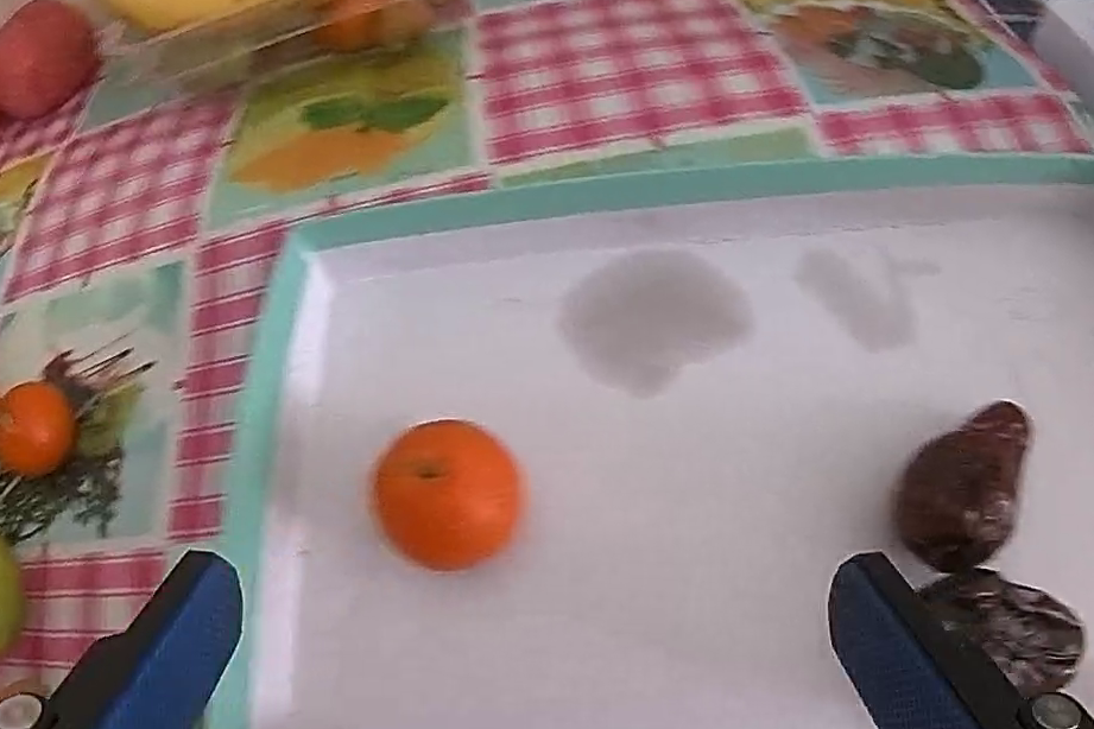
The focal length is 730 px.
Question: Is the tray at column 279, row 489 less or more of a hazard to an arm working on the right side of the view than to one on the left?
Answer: less

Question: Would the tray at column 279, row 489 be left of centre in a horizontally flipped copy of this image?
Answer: no

